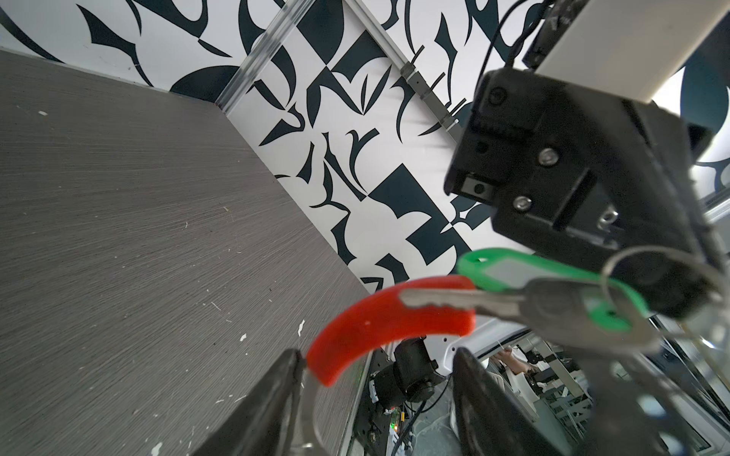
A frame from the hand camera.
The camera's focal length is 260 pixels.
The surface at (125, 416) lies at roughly 235mm from the camera.
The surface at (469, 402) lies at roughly 71mm from the camera.
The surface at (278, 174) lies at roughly 794mm from the camera.
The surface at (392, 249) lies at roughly 770mm from the camera.
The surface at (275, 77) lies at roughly 738mm from the camera.
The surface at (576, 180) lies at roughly 105mm from the camera.
